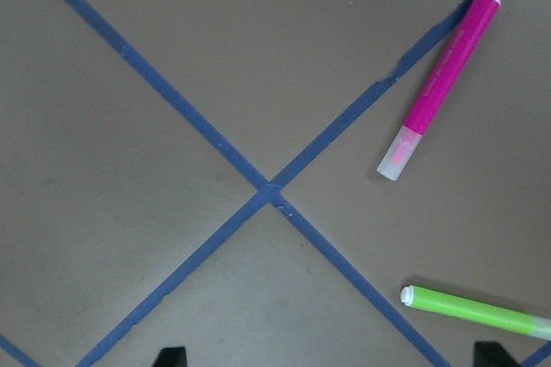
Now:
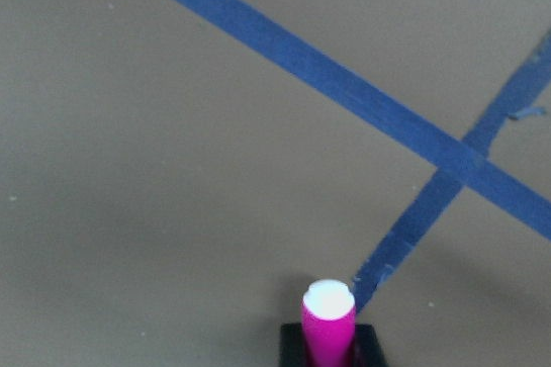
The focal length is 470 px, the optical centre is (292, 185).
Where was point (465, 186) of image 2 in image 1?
out of view
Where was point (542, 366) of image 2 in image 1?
out of view
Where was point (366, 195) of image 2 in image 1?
out of view
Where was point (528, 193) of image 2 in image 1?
out of view
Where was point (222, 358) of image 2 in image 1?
[388, 27]
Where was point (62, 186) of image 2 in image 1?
out of view
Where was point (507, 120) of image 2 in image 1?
out of view
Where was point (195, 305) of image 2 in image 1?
out of view
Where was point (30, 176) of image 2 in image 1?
out of view
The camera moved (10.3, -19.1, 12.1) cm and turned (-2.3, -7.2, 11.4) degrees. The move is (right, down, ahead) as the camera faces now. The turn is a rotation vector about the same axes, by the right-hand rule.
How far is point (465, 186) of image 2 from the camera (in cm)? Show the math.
Match in image 1: out of view, so can't triangulate
Depth by eye ≈ 14.3 cm
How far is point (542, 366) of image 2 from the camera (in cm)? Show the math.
Match in image 1: out of view, so can't triangulate
Depth by eye ≈ 16.0 cm
